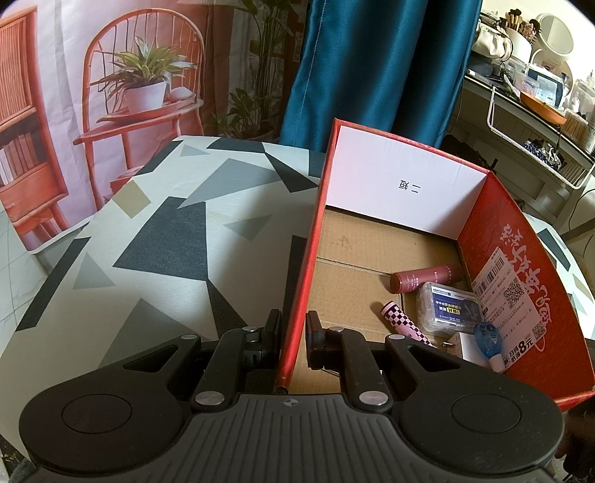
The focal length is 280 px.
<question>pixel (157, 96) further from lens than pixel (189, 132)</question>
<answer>nope</answer>
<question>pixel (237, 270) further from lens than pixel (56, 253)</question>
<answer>nope</answer>
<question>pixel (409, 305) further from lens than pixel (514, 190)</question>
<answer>nope</answer>
